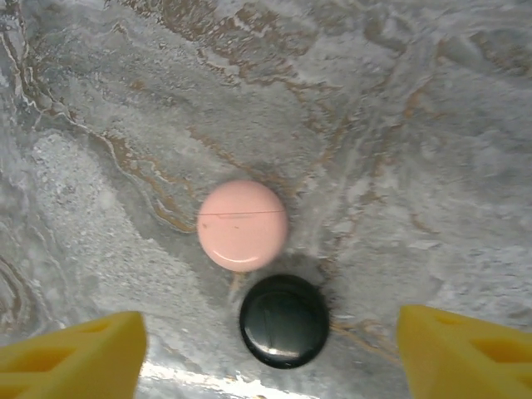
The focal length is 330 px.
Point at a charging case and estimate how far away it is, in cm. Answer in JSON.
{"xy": [283, 322], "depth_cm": 16.7}
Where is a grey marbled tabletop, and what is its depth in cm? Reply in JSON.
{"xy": [432, 125], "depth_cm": 17.4}
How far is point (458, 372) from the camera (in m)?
0.06
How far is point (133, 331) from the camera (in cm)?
8.4
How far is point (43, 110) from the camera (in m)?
0.21
